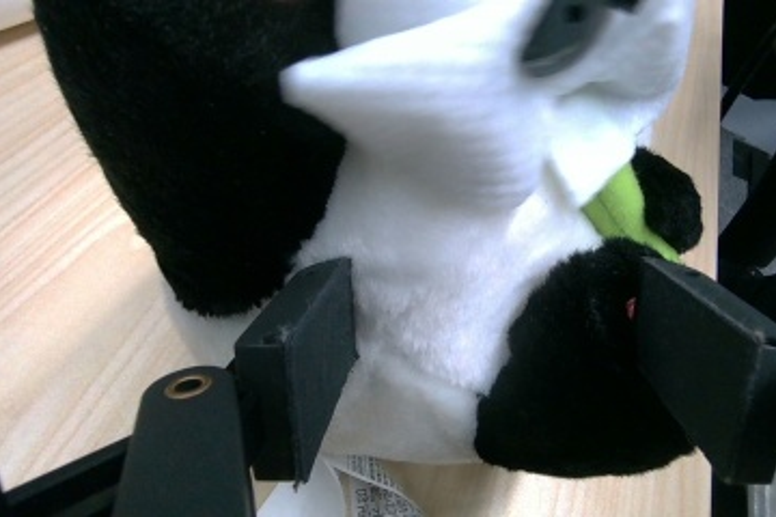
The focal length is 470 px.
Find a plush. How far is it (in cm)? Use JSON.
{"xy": [313, 132], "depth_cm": 8.7}
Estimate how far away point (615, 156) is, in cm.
11.5
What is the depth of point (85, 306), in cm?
16.8
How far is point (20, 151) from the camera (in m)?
0.195
